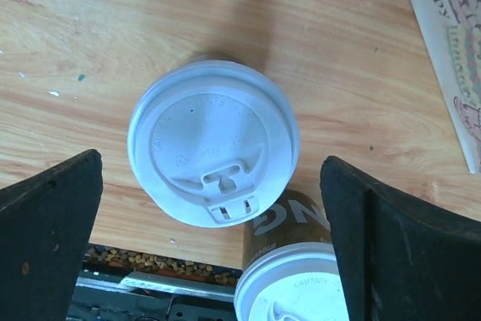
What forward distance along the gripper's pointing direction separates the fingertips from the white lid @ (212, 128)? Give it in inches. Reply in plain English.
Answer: That'd be 1.0 inches.
